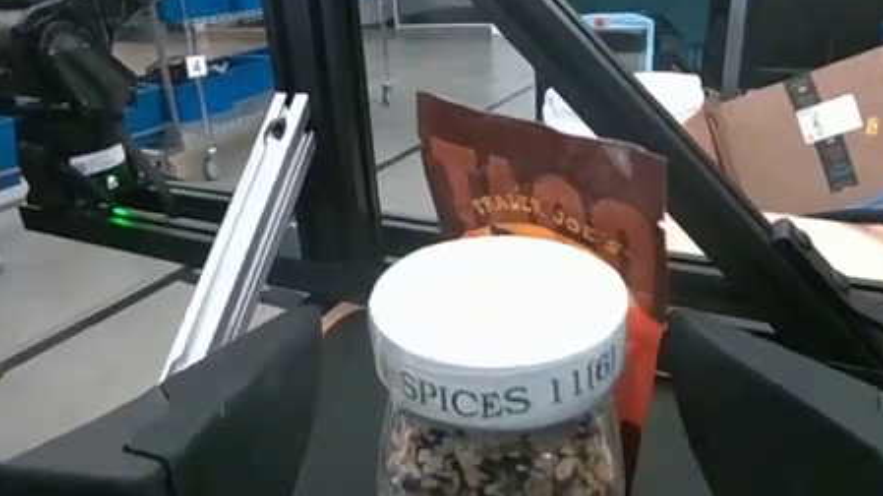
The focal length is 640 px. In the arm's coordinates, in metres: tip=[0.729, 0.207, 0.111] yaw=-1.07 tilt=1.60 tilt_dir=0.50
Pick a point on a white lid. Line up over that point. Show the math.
White lid: at (500, 398)
Spot straight below the gripper: (500, 333)
Offset right in the image ≈ -0.001 m
Offset up in the image ≈ -0.017 m
Image right, in the arm's axes = (cos(yaw), sin(yaw)) = (cos(-1.07), sin(-1.07)) = (0.480, -0.877)
Image up, in the arm's axes = (-sin(yaw), cos(yaw)) = (0.877, 0.480)
Move = offset right × image right + offset up × image up = -0.001 × (0.480, -0.877) + (-0.017) × (0.877, 0.480) = (-0.015, -0.007) m
Target = tip + move = (0.729, 0.207) + (-0.015, -0.007) = (0.714, 0.200) m
Distance to move = √((-0.015)² + (-0.007)²) = 0.017 m
Already lined up (within 0.02 m)? 0.017 < 0.02, so yes
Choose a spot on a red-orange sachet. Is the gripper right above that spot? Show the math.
Red-orange sachet: at (551, 195)
Spot straight below the gripper: (500, 333)
Offset right in the image ≈ 0.018 m
Offset up in the image ≈ 0.053 m
Image right, in the arm's axes = (cos(yaw), sin(yaw)) = (cos(-1.07), sin(-1.07)) = (0.480, -0.877)
Image up, in the arm's axes = (-sin(yaw), cos(yaw)) = (0.877, 0.480)
Move = offset right × image right + offset up × image up = 0.018 × (0.480, -0.877) + 0.053 × (0.877, 0.480) = (0.055, 0.010) m
Target = tip + move = (0.729, 0.207) + (0.055, 0.010) = (0.784, 0.217) m
Distance to move = √(0.055² + 0.010²) = 0.056 m
Lined up (within 0.02 m)? 0.056 ≥ 0.02, so no
